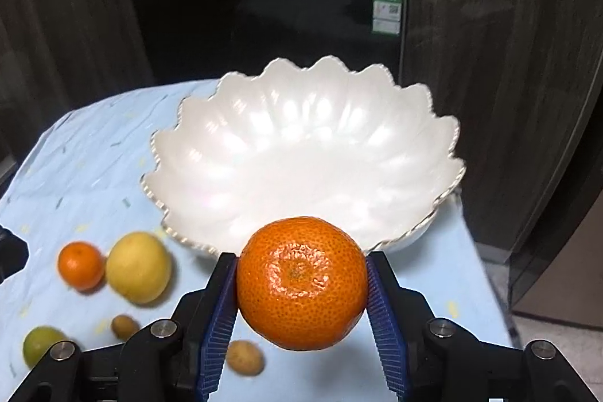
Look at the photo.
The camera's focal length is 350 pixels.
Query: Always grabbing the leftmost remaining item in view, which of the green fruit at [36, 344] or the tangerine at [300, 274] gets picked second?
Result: the tangerine
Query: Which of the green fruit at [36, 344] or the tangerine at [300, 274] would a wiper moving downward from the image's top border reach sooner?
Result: the tangerine
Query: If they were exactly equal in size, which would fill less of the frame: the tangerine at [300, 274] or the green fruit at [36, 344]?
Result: the green fruit
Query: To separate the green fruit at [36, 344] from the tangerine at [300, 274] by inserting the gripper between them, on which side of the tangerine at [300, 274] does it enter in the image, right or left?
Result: left
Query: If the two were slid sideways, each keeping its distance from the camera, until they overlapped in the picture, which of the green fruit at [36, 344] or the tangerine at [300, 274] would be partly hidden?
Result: the green fruit
